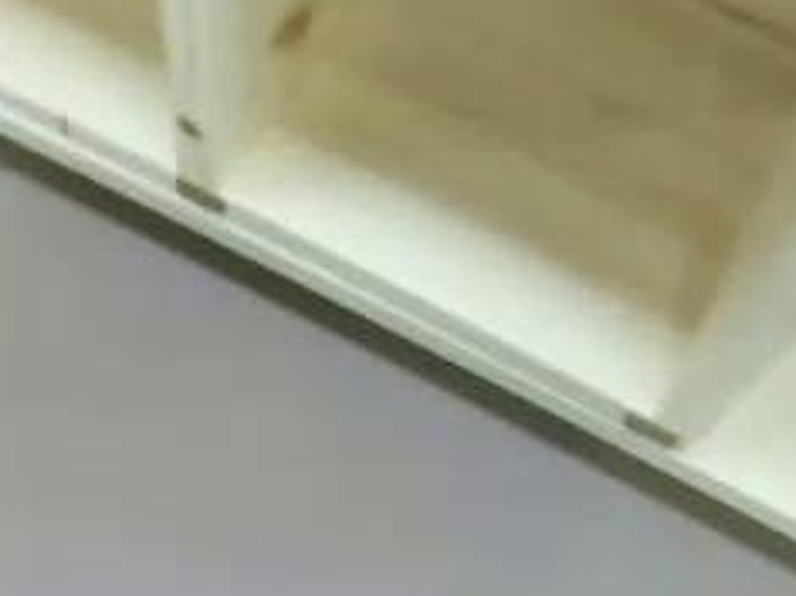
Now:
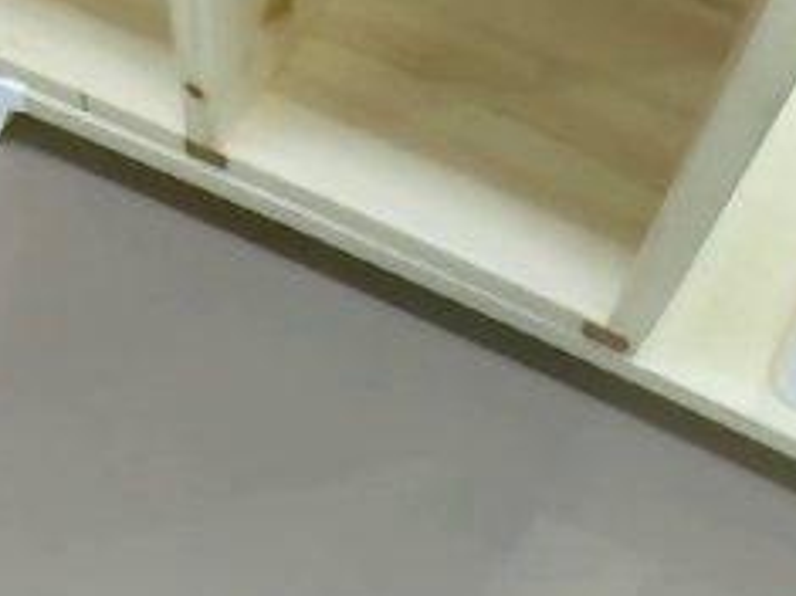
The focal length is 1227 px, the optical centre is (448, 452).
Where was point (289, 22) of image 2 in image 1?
[303, 46]
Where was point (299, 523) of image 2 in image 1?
out of view
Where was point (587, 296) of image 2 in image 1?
[634, 384]
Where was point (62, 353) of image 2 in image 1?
[32, 412]
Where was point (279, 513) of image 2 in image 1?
out of view
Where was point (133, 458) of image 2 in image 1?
[109, 539]
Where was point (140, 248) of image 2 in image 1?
[124, 291]
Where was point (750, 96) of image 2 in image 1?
out of view
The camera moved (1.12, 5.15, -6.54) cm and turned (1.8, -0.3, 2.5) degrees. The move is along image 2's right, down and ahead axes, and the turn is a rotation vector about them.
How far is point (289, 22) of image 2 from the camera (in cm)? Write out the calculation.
In image 1: (303, 46)
Lens distortion: too large to triangulate
Depth ≈ 51.4 cm
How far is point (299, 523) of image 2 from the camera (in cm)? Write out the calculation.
In image 1: out of view, so can't triangulate
Depth ≈ 52.9 cm
